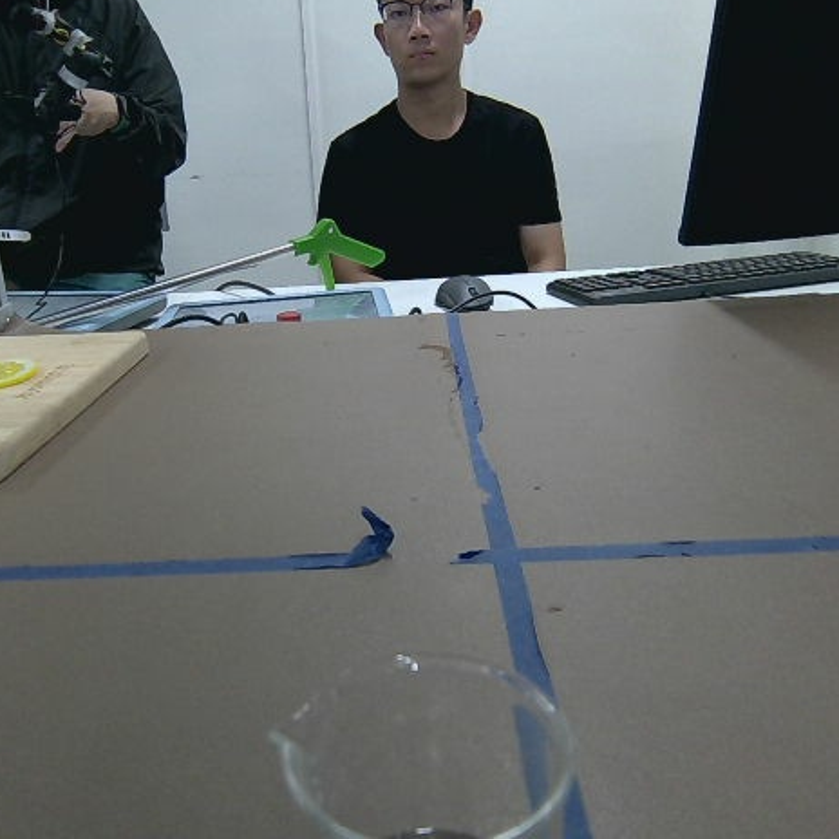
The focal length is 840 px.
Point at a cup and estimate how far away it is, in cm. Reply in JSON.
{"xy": [442, 747], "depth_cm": 22.6}
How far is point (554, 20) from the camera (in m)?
2.379
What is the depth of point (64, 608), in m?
0.304
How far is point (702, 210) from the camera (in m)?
0.727
